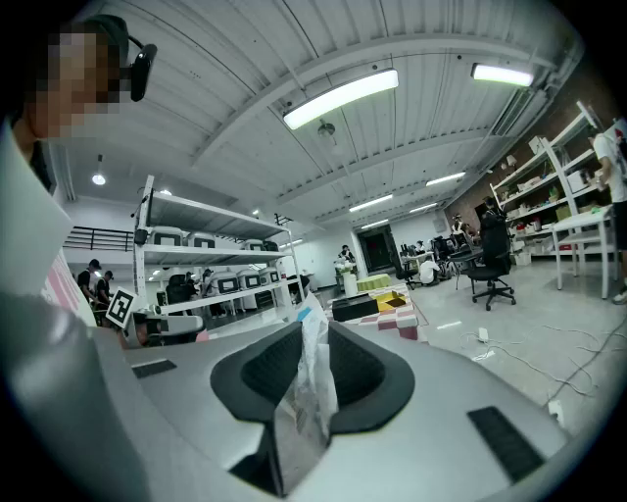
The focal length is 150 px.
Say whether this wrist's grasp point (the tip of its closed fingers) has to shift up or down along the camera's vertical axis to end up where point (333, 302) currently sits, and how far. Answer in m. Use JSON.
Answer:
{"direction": "down", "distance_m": 0.311}

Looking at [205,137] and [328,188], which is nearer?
[205,137]

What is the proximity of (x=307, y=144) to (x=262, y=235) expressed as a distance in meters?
1.682

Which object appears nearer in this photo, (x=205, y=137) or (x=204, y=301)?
(x=204, y=301)

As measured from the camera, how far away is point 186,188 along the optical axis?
2058 mm

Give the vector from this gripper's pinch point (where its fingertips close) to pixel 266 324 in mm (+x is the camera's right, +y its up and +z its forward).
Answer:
(-553, -824, 1456)

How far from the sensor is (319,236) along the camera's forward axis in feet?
18.363

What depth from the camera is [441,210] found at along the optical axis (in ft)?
13.743

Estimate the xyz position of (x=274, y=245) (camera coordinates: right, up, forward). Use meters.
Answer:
(-0.677, 0.051, 2.423)

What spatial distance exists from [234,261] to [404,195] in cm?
495.7

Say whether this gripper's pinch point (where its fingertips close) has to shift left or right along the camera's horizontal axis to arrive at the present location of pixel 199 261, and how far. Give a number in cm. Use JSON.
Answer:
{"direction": "left", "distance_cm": 131.9}

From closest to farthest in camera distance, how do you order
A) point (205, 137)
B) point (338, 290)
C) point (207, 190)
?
point (205, 137) < point (207, 190) < point (338, 290)

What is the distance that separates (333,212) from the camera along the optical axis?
16.417ft

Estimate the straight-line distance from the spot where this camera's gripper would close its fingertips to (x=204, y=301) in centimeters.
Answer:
140.2

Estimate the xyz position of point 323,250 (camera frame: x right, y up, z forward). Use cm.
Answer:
(32.2, -7.0, 549.7)

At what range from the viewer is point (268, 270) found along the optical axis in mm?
2056

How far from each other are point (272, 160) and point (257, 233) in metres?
1.270

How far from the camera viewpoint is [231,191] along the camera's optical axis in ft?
8.193

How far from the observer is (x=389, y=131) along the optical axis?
195.1cm

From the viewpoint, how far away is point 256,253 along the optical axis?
171.5cm

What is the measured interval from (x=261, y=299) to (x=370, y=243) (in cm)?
452.1

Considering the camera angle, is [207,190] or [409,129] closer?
[409,129]

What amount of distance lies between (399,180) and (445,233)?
256.4 centimetres

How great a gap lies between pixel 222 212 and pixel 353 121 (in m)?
2.152

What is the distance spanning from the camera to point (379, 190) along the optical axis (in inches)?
162.70

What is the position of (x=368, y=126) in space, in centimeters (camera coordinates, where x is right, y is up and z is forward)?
(83.7, 190.0, 184.6)

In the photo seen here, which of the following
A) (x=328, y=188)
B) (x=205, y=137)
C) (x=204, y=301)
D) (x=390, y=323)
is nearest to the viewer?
(x=390, y=323)
